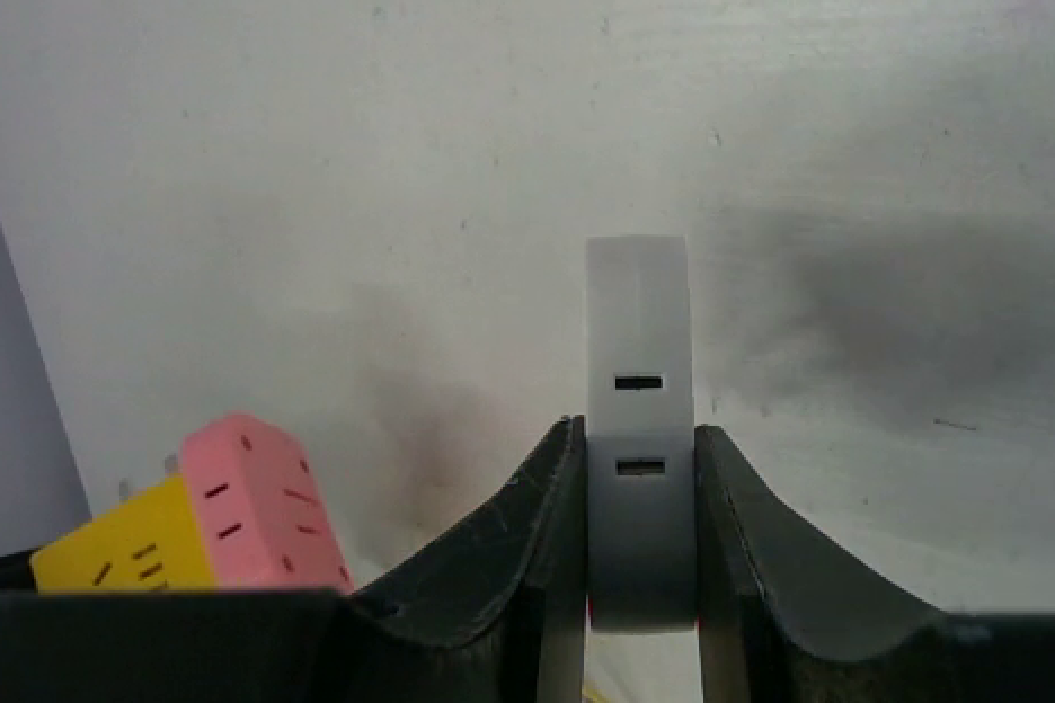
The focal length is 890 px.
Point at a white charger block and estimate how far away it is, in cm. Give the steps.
Location: (641, 330)
Endpoints: (638, 237), (643, 629)
Apparent span = √((643 − 638)² + (629 − 237)²) = 392 px
Actual span ≈ 6.0 cm
Depth = focal length × actual span ÷ apparent span = 890 × 6.0 ÷ 392 = 13.6 cm
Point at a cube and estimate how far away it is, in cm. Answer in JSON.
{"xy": [255, 494], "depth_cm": 25.1}
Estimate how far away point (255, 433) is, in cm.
26.6
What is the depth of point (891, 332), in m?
0.186
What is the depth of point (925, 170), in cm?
17.1
